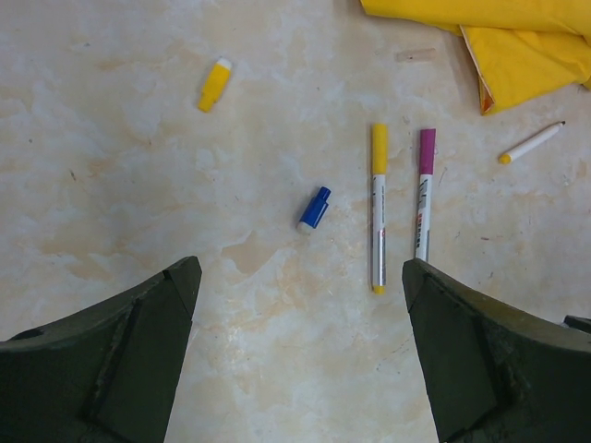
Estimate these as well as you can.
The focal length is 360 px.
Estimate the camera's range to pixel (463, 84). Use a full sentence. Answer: From the viewpoint of this photo, pixel (463, 84) is 12.9 inches away.
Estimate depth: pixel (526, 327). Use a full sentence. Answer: The distance between the lens and pixel (526, 327) is 3.2 inches.
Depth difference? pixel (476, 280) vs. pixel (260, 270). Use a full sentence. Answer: Seen from the camera, pixel (476, 280) lies further off than pixel (260, 270) by about 2.1 inches.
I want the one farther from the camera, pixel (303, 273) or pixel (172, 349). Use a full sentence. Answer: For pixel (303, 273) versus pixel (172, 349), the deeper object is pixel (303, 273).
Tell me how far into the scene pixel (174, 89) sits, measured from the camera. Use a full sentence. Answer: From where the picture was taken, pixel (174, 89) is about 10.4 inches away.
